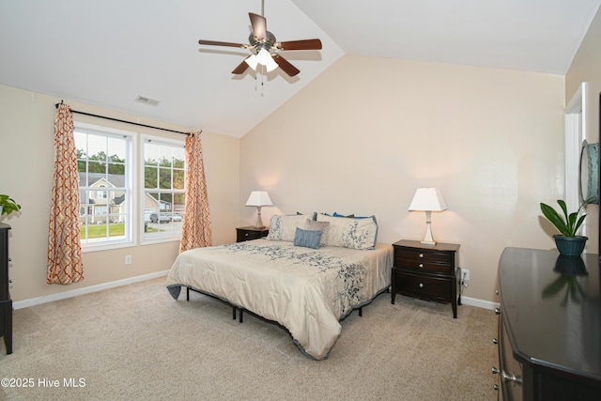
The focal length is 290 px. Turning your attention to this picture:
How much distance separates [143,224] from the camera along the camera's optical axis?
445 centimetres

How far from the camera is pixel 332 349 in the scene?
2473mm

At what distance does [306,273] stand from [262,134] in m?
3.55

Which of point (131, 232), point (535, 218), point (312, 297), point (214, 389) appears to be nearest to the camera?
point (214, 389)

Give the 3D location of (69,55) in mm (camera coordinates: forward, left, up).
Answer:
(3129, 2480, 1550)

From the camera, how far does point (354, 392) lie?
194 cm

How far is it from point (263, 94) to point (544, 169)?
3.77 metres

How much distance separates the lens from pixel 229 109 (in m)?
4.87

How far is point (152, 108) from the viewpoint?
4.27 meters

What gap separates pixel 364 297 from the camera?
123 inches

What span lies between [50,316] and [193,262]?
1578 mm

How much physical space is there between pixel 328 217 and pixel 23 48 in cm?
383

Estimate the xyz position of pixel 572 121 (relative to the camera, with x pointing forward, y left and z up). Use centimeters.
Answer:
(286, -266, 77)

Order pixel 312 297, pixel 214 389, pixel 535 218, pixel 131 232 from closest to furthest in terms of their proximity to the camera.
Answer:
pixel 214 389 < pixel 312 297 < pixel 535 218 < pixel 131 232

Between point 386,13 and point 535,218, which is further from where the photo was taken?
point 535,218

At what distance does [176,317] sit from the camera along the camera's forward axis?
309cm

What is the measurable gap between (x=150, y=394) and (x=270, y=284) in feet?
3.68

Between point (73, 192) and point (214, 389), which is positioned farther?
point (73, 192)

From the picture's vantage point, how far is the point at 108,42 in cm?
311

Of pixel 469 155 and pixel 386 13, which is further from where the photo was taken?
pixel 469 155

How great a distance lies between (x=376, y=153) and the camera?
4.15 m

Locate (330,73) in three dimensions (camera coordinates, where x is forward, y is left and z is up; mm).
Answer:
(4578, -464, 1988)

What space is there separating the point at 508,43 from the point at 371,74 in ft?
5.97
